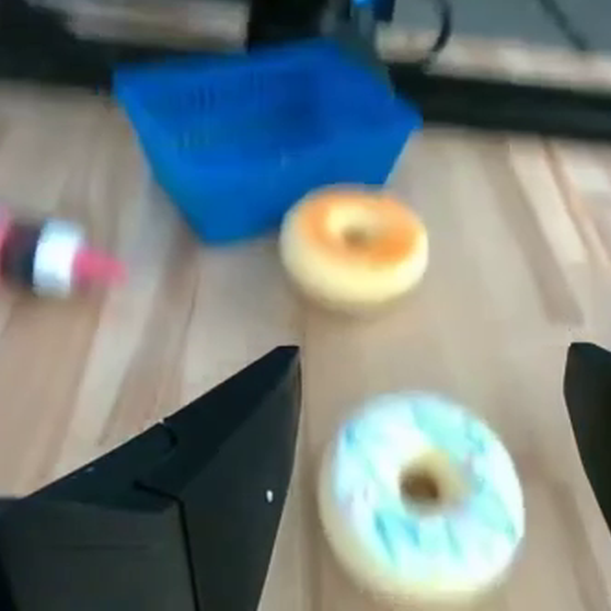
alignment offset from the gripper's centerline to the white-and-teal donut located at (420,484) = right by 0.1 in / down by 4.2 in
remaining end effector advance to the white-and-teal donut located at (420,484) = 3.9 in
